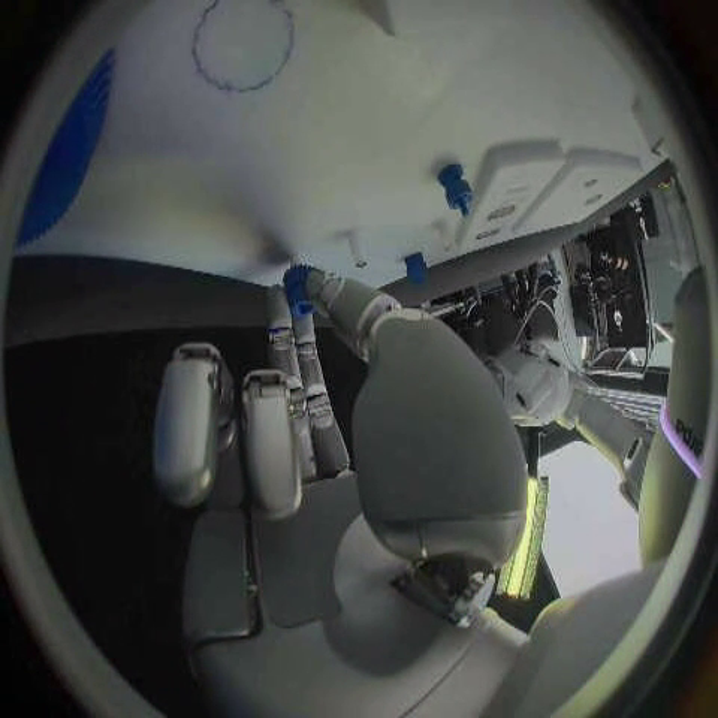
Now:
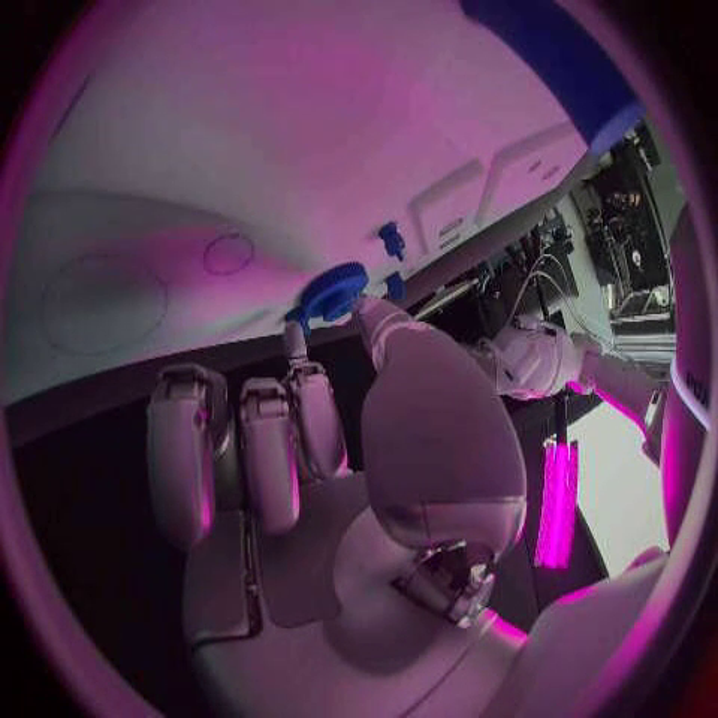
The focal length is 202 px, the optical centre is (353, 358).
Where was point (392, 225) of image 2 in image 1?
[460, 169]
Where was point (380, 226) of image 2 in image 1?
[445, 166]
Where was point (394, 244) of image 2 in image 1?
[460, 193]
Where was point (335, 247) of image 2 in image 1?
[393, 159]
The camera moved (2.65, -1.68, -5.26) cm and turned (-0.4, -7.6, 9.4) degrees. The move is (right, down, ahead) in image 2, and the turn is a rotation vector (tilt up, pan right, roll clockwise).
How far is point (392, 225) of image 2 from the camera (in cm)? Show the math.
In image 1: (460, 169)
Lens distortion: too large to triangulate
Depth by eye: about 12.4 cm
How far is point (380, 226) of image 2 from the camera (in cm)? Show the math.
In image 1: (445, 166)
Lens distortion: too large to triangulate
Depth by eye: about 12.3 cm
